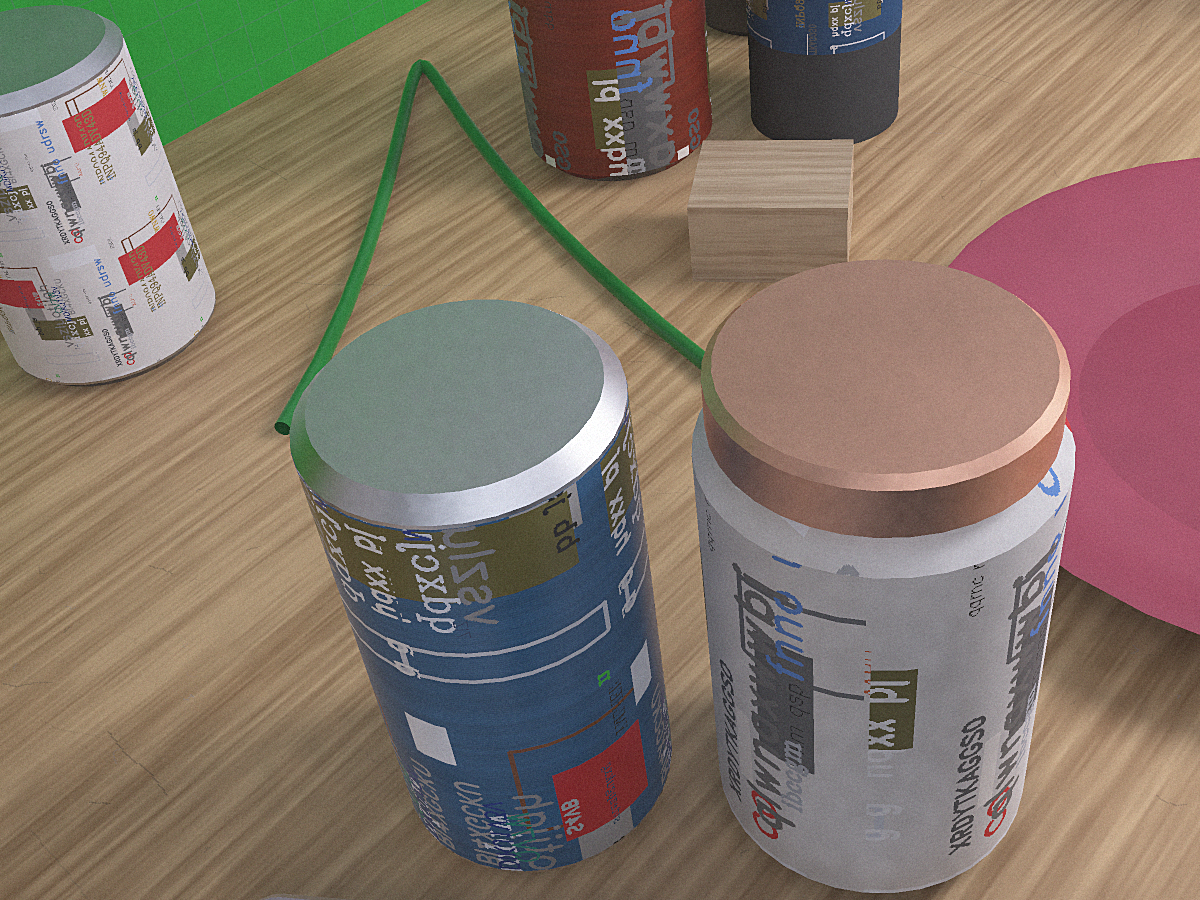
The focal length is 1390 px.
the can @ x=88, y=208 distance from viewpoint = 0.44 m.
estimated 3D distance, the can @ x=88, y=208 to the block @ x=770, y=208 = 0.22 m.
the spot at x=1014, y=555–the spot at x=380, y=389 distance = 0.12 m.
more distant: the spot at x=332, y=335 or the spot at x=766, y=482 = The spot at x=332, y=335.
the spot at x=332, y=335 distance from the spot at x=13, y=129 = 0.12 m.
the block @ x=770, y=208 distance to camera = 0.47 m.
